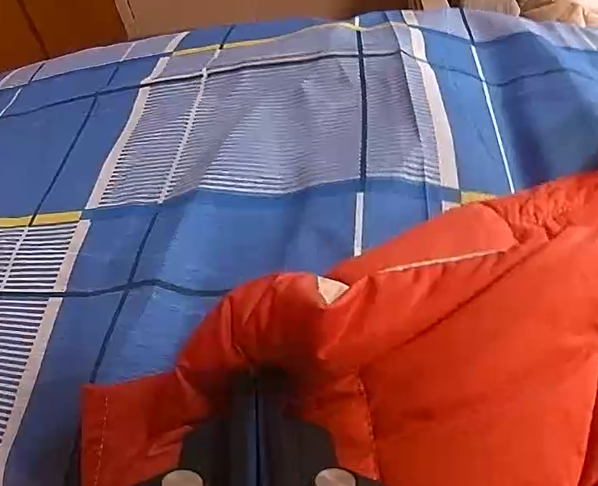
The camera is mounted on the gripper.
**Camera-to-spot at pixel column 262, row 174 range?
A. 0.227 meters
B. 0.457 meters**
A

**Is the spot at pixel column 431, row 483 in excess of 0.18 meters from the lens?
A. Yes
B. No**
B

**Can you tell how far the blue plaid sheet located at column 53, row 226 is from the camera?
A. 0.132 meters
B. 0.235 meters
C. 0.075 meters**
B

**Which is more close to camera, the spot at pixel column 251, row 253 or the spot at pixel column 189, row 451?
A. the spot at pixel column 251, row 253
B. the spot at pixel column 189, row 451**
B

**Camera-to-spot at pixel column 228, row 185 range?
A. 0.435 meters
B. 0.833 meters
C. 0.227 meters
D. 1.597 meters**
C

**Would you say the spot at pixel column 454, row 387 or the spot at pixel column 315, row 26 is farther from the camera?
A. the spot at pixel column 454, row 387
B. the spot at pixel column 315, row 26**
B

